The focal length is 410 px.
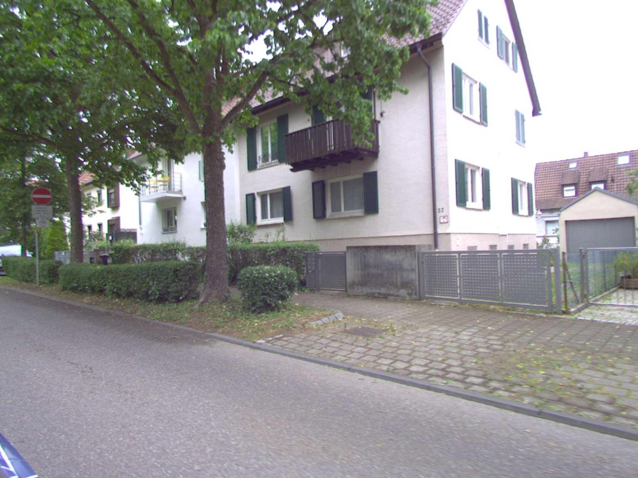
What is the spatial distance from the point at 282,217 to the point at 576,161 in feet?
106

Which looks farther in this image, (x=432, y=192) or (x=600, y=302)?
(x=432, y=192)

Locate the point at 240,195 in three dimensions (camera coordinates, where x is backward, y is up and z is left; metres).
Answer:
(-18.55, 1.90, 3.54)

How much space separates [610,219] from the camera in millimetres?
19815

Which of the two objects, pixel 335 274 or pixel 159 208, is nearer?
pixel 335 274

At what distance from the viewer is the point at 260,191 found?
17490mm

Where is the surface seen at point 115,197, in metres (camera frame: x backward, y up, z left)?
(-32.44, 3.19, 15.98)

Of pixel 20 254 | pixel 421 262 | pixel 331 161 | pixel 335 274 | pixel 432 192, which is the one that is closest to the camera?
pixel 421 262

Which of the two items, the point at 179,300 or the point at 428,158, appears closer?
the point at 179,300

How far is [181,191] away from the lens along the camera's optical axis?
2144cm

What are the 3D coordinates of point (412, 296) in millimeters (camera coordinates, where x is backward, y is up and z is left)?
(-9324, -1281, -2122)

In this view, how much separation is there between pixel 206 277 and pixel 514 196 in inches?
494

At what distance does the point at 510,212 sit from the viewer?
15.5 meters

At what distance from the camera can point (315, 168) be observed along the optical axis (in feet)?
46.3

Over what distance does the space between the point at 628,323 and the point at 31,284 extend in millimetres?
17581

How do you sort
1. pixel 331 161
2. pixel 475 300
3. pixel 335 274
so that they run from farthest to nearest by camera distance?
pixel 331 161, pixel 335 274, pixel 475 300

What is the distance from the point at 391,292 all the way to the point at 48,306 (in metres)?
8.56

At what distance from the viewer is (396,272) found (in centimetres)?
961

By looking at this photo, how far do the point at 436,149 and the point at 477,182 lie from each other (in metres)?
2.46

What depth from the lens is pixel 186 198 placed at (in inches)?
835

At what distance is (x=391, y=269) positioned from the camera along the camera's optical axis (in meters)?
9.70

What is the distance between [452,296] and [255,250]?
6.77m

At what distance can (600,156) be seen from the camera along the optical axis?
35.9m
